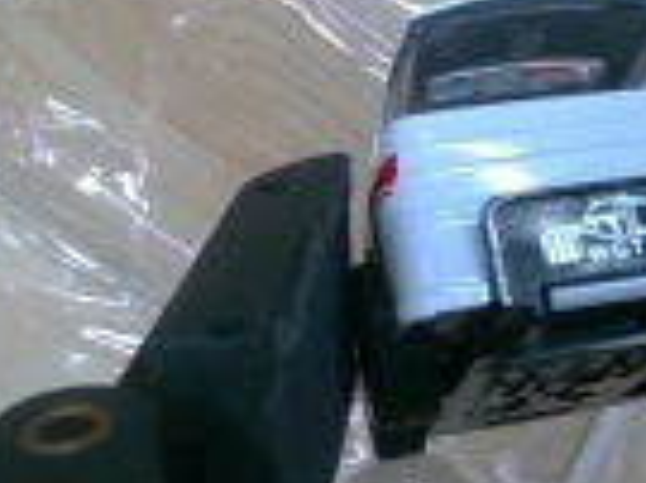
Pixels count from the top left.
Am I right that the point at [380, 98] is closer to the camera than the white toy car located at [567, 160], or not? No
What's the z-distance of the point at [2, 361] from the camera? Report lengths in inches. 11.2 in
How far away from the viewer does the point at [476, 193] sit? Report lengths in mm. 90 mm
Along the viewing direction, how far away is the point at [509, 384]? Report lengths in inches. 3.7 in
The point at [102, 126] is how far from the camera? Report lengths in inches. 11.6 in
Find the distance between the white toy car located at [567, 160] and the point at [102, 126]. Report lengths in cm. 22.0 cm
